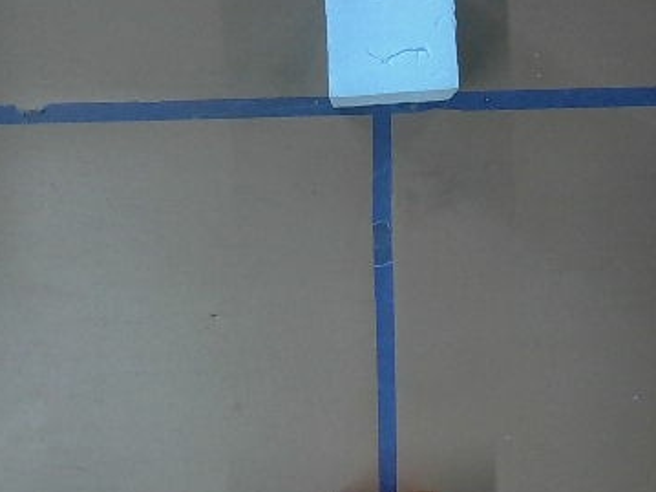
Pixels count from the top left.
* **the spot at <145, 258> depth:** 18 in
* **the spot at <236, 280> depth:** 18 in
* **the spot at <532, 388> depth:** 18 in
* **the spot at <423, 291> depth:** 18 in
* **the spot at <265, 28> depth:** 18 in
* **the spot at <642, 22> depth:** 17 in
